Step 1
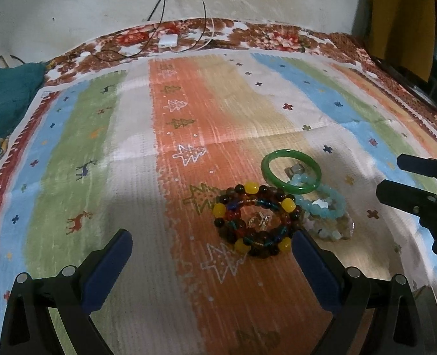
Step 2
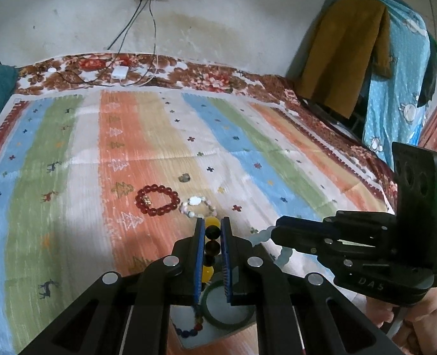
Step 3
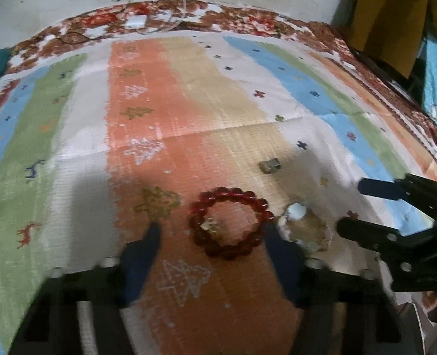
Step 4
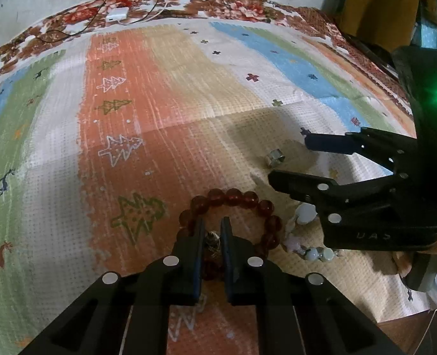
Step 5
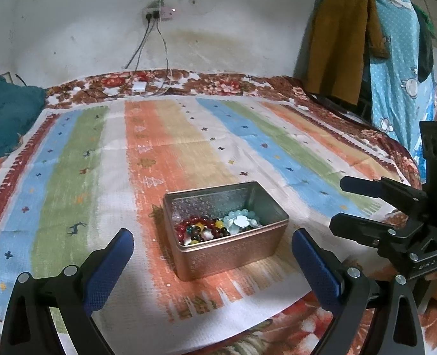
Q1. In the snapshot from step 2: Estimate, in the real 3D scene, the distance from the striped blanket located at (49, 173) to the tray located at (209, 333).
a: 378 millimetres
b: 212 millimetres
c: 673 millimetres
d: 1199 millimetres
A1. a: 378 millimetres

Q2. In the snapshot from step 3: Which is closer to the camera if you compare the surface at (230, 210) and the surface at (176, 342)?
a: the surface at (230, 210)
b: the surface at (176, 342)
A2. b: the surface at (176, 342)

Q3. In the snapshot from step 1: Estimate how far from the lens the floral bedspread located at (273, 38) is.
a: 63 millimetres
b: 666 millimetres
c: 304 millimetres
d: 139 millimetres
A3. b: 666 millimetres

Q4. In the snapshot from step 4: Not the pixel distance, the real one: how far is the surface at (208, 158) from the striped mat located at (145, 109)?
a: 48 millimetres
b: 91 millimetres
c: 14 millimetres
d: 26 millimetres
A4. b: 91 millimetres

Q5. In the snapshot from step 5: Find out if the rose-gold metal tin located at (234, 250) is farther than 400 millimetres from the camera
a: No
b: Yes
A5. a: No

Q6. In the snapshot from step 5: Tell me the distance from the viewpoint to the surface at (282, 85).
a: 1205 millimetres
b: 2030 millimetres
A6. a: 1205 millimetres

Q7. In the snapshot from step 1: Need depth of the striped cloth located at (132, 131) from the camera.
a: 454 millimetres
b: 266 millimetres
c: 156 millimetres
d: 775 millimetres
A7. b: 266 millimetres

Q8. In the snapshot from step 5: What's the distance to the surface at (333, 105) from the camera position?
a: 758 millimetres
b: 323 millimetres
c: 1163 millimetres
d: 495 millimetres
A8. c: 1163 millimetres

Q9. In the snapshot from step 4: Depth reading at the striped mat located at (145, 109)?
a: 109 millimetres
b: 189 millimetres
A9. b: 189 millimetres

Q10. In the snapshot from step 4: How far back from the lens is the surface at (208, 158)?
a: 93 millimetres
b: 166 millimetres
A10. b: 166 millimetres

